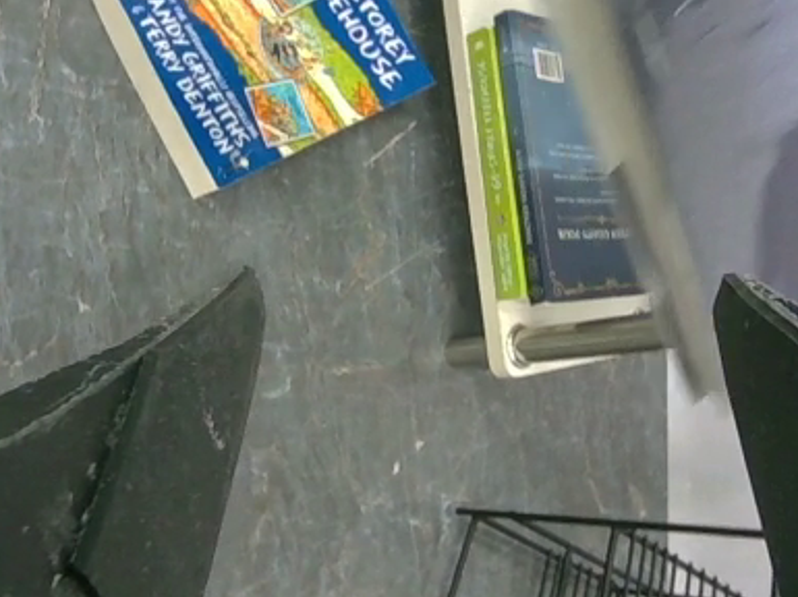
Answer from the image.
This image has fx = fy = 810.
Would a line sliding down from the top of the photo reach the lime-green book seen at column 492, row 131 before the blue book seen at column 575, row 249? yes
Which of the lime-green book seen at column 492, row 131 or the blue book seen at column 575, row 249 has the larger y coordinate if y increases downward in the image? the blue book
